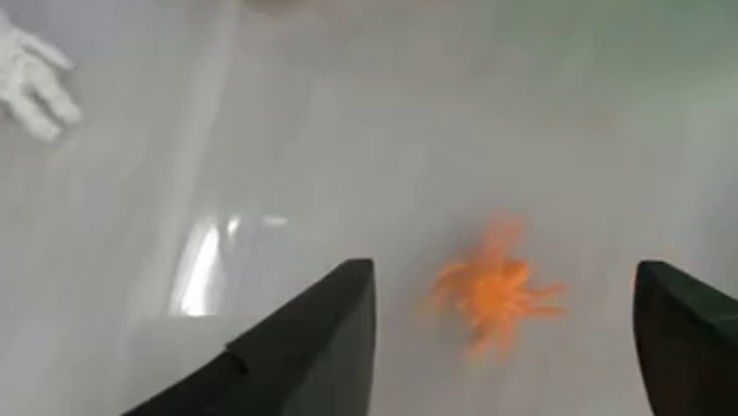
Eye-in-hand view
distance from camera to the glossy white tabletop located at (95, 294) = 6.2 in
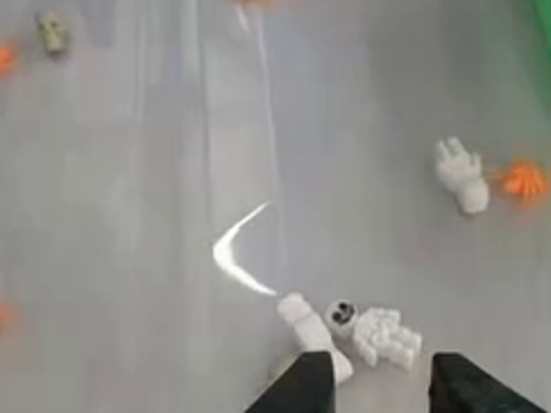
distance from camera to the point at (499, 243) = 10.9 in
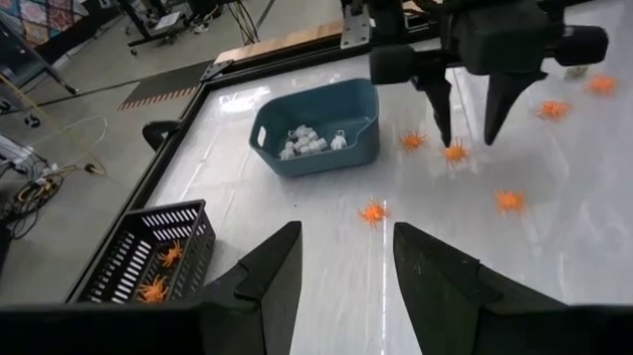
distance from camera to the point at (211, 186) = 17.6 in
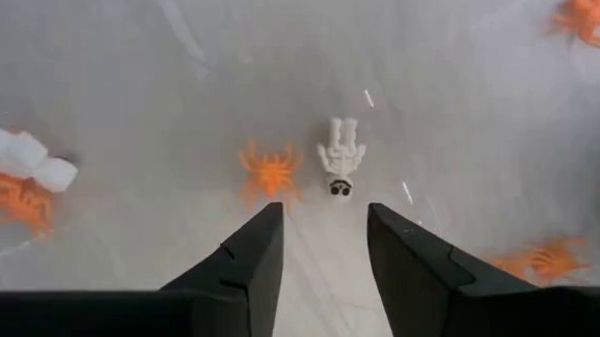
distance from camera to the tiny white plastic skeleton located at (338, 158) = 5.4 in
